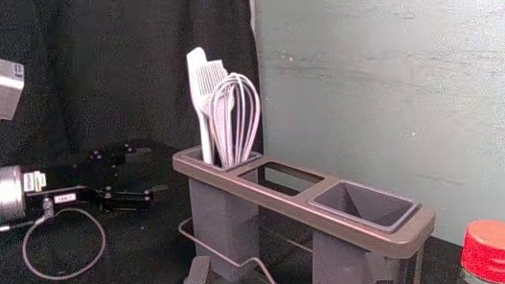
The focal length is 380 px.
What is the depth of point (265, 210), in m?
0.596
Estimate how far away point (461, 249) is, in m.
0.478
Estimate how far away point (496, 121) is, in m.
0.681
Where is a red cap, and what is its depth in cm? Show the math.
Pixel: (493, 250)
Edge pixels: (488, 282), (498, 221)
Span in the image = √((498 - 488)² + (282 - 221)²) = 62 px
Real span ≈ 3.5 cm
Depth = focal length × real span / span in the image = 380 × 3.5 / 62 = 21.5 cm
